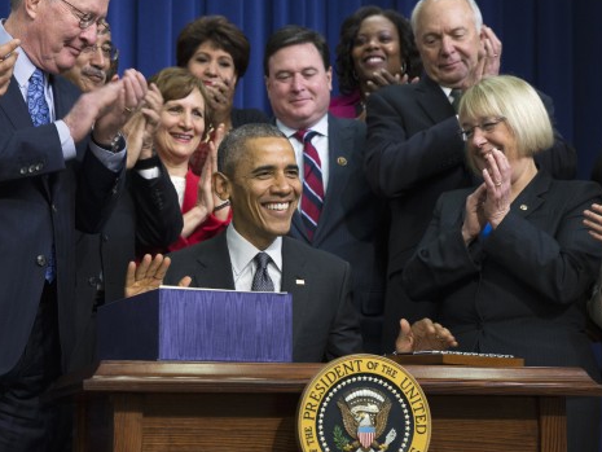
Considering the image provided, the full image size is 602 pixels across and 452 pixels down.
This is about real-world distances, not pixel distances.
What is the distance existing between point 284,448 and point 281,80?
1887mm

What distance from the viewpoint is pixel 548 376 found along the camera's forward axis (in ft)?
7.98

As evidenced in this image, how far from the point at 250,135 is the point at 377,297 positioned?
685 mm

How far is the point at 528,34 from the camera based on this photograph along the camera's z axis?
587cm

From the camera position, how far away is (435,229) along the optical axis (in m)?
3.41

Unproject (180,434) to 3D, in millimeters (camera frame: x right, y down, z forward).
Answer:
(-206, 357, 2246)

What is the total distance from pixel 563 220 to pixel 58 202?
4.16 feet

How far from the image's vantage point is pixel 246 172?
3280 mm

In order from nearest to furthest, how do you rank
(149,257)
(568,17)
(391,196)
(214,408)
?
(214,408), (149,257), (391,196), (568,17)

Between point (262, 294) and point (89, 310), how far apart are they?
0.91m

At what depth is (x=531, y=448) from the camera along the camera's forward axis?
2.42 m

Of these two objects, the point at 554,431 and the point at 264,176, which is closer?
the point at 554,431

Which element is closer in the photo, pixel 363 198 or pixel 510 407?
pixel 510 407

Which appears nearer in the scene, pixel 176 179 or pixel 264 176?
pixel 264 176

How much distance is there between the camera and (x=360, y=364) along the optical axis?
89.9 inches

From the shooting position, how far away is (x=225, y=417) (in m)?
2.28

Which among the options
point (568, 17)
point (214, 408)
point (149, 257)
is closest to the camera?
point (214, 408)

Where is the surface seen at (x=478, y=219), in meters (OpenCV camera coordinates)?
(0.44, -0.02, 3.27)

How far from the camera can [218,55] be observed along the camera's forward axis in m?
4.24

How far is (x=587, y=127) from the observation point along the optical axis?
19.6ft

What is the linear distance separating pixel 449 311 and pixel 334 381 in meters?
1.08

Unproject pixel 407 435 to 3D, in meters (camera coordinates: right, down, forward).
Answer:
(0.18, 0.36, 2.28)

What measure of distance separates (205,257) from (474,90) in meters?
0.85
